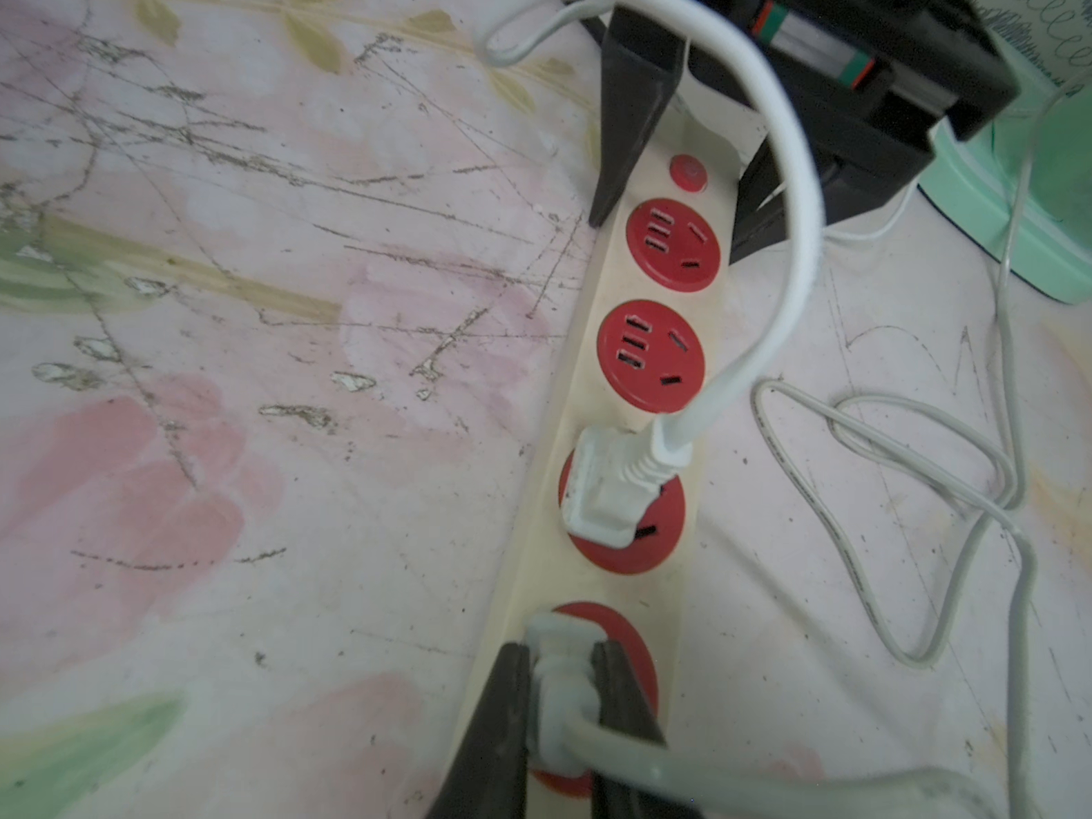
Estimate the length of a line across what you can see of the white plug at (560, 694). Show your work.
Actual span ≈ 1.2 cm
Edges: (530, 692), (599, 698)
Span in the image = √((599 - 530)² + (698 - 692)²) = 69 px
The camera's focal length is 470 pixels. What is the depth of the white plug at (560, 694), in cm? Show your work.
Distance = focal length · actual span / span in the image = 470 · 1.2 / 69 = 8.2 cm
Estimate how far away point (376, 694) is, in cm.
12.7
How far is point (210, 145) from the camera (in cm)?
15.7
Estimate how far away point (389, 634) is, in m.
0.132
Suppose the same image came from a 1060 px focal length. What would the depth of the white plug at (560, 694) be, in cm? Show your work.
Distance = focal length · actual span / span in the image = 1060 · 1.2 / 69 = 18.4 cm
